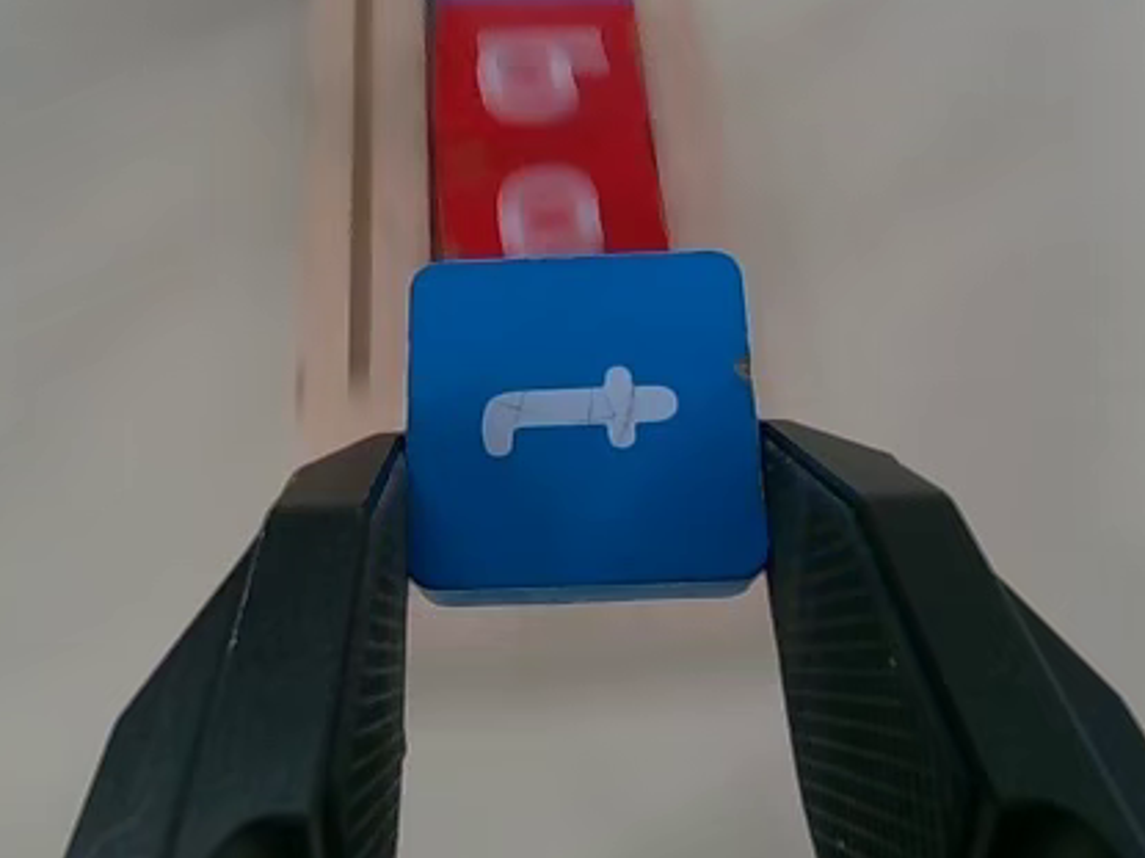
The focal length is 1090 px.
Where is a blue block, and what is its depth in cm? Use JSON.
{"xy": [580, 401], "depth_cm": 9.6}
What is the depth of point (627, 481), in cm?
9.4
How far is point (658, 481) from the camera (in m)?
0.094
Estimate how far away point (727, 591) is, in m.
0.095
